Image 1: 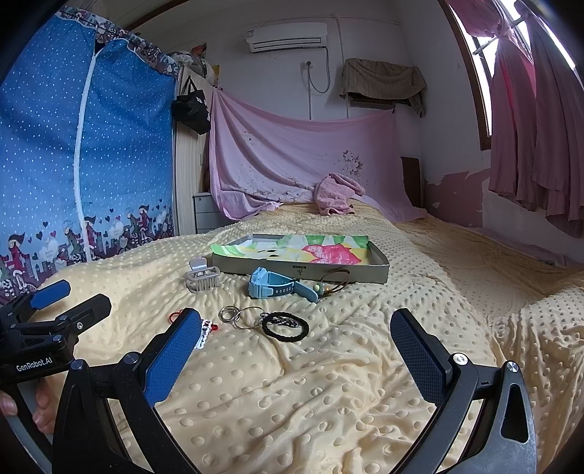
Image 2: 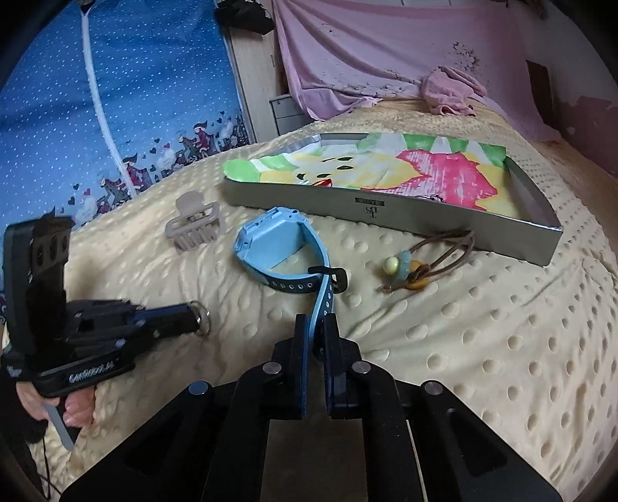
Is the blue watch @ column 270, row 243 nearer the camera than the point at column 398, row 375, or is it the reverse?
the point at column 398, row 375
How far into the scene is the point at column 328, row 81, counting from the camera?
3.5 feet
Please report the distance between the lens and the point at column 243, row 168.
0.9 feet
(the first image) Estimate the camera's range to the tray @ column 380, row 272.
1.2 feet
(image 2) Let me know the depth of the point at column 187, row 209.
0.7 feet
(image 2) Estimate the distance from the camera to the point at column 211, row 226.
0.7 feet
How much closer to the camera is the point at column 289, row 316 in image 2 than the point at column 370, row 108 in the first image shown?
5.1 feet
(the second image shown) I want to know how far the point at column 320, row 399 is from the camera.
0.3 feet
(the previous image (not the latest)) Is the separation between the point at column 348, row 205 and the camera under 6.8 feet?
yes
